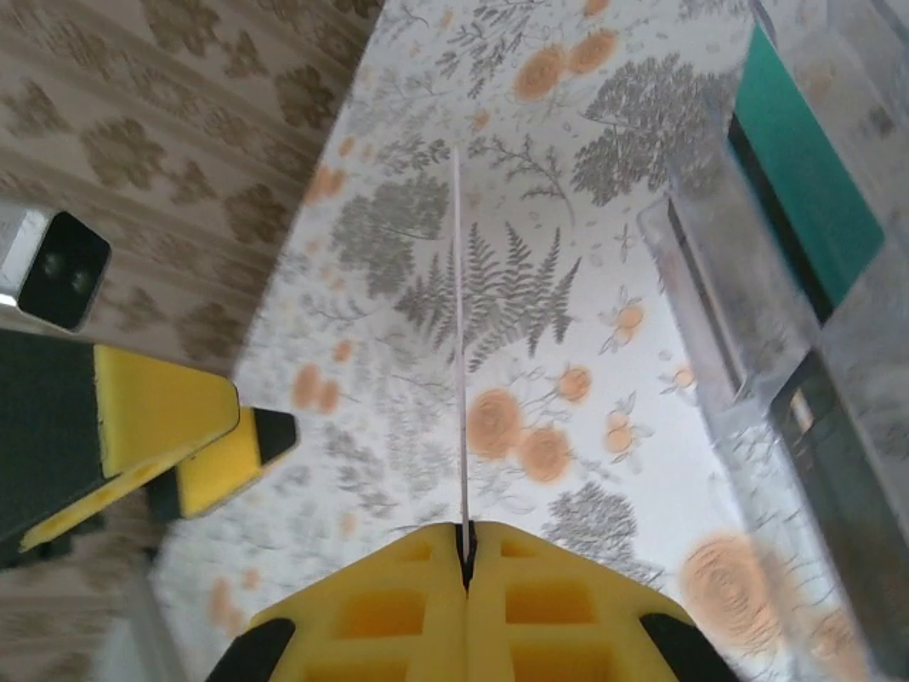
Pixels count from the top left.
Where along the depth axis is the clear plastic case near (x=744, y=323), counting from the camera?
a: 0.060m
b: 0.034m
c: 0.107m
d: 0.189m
d
